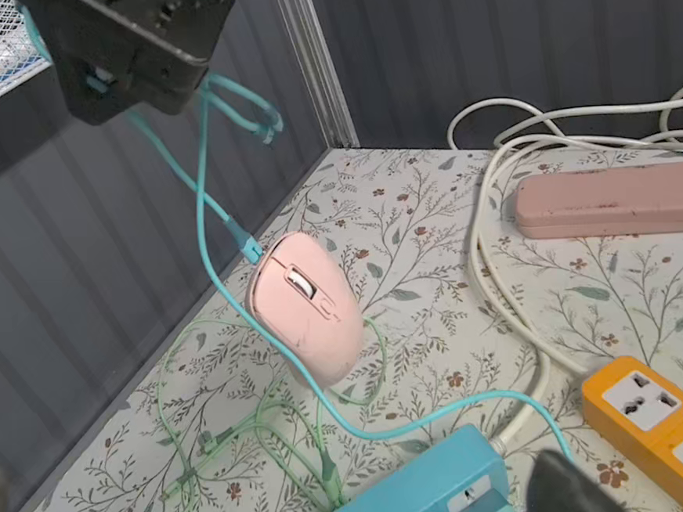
### distance the point at x=81, y=149 and the point at x=307, y=397
Use cm. Leave out the unit.
34.8

### Verify: the point at x=499, y=232 has smaller depth from the camera than the point at x=456, y=30. Reply YES or NO.
YES

### Distance of the point at x=81, y=149 from the lens, in cm? Leave out the unit.
54.8

### What's the 3D distance the point at x=456, y=30 to the point at x=463, y=220, in cm? Leave out the unit.
25.0

### Need depth of the point at x=463, y=220 from the camera. Use cm. Leave out the unit.
64.6

### Does the point at x=565, y=484 or the point at x=307, y=397 sit farther from the camera?
point at x=307, y=397

